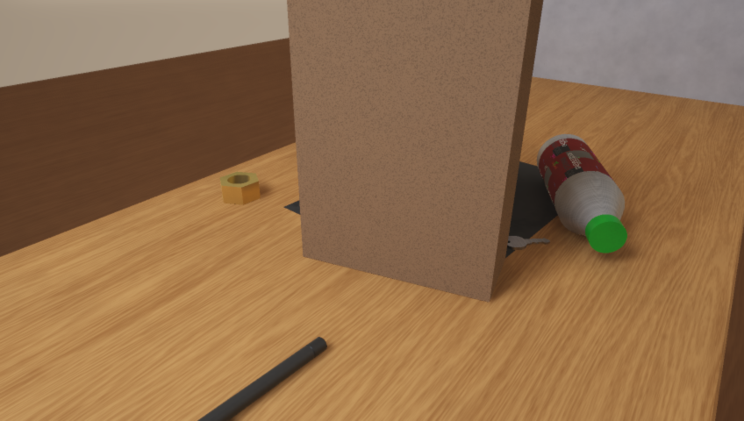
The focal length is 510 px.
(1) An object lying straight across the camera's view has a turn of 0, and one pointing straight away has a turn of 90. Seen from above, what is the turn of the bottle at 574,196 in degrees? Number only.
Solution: 83
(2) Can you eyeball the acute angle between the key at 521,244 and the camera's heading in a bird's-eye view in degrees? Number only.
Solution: 76
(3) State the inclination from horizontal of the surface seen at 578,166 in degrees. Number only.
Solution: 18
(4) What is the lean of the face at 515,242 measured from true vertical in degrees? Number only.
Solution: 89
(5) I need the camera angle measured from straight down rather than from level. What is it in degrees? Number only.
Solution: 63
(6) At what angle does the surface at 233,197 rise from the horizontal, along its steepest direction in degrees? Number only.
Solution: 90
